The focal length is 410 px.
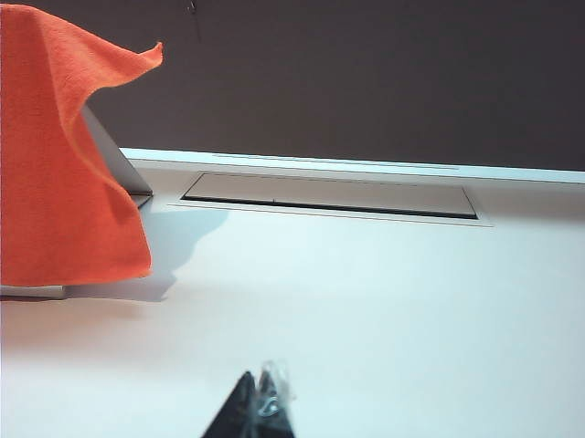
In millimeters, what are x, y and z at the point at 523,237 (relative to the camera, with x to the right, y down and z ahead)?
(250, 22, 463)

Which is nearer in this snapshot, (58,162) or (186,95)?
(58,162)

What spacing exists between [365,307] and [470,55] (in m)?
0.363

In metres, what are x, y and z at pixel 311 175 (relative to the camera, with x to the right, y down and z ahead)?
(0.020, -0.062, 0.610)

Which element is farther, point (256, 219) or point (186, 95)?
point (186, 95)

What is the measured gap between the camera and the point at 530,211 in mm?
516

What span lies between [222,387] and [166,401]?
0.036 metres

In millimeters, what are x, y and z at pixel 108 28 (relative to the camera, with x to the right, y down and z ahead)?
(-258, -258, 569)

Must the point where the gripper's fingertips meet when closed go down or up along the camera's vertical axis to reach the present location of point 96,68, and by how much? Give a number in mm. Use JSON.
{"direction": "up", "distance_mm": 148}

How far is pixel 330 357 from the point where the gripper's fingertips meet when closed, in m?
0.224

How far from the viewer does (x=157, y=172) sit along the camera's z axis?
2.052ft

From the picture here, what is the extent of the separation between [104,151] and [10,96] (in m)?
0.117

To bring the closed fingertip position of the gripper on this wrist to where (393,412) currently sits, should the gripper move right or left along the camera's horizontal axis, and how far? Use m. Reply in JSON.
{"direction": "right", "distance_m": 0.070}

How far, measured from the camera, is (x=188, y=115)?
0.614 meters

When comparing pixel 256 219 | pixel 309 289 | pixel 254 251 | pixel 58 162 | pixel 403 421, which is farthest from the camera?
pixel 256 219

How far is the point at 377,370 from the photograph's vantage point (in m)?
0.296

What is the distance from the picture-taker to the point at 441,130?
0.574 metres

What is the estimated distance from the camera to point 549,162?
1.891 feet

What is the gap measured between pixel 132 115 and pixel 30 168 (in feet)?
1.059

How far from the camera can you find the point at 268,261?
1.370 feet

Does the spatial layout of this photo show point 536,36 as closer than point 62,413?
No

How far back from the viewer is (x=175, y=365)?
0.979ft

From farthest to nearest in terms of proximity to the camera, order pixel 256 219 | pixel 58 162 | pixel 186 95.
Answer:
pixel 186 95
pixel 256 219
pixel 58 162

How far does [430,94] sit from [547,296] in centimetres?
29.8

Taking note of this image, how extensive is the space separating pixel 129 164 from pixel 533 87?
0.506m

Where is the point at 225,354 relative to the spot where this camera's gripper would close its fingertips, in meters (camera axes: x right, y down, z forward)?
(-0.045, 0.064, 0.212)

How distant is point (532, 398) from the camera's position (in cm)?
27.7
